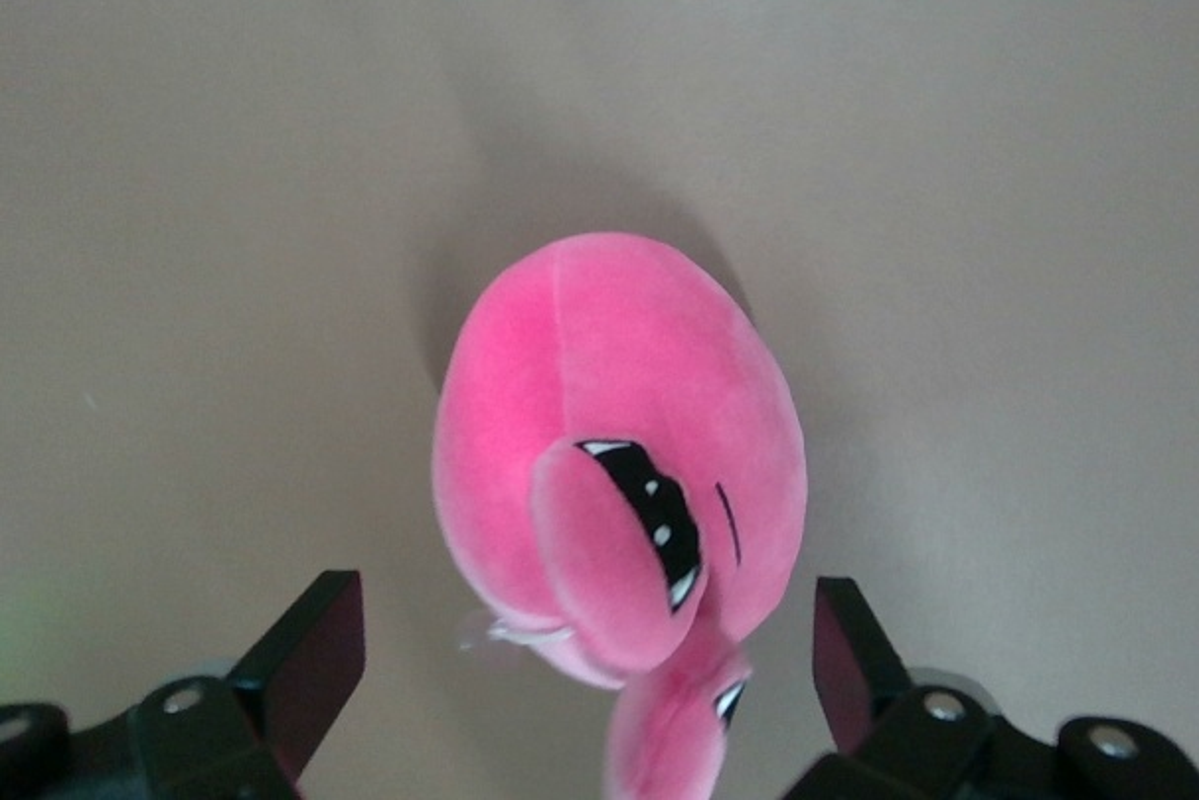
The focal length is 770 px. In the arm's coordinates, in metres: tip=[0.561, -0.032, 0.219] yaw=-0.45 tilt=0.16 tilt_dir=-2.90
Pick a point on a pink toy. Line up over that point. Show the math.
Pink toy: pixel (621, 479)
Where the gripper would land: (608, 570)
Offset right in the image ≈ 0.002 m
Offset up in the image ≈ 0.017 m
Image right, in the arm's axes = (cos(yaw), sin(yaw)) = (cos(-0.45), sin(-0.45)) = (0.900, -0.435)
Image up, in the arm's axes = (-sin(yaw), cos(yaw)) = (0.435, 0.900)
Move = offset right * image right + offset up * image up = 0.002 * (0.900, -0.435) + 0.017 * (0.435, 0.900) = (0.009, 0.014) m
Target = tip + move = (0.561, -0.032) + (0.009, 0.014) = (0.570, -0.018) m
Distance to move = sqrt(0.009^2 + 0.014^2) = 0.017 m
Already lined up (within 0.02 m)? 0.017 < 0.02, so yes
